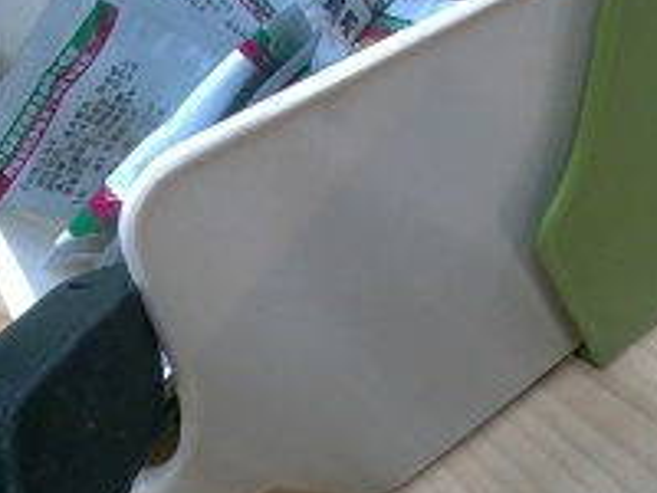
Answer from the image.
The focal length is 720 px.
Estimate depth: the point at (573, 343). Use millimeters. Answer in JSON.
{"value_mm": 175}

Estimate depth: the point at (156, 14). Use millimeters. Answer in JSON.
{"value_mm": 176}

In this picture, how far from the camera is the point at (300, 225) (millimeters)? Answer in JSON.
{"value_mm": 90}

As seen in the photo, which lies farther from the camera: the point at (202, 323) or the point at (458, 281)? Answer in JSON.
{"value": "point at (458, 281)"}

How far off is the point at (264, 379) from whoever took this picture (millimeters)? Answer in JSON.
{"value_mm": 102}

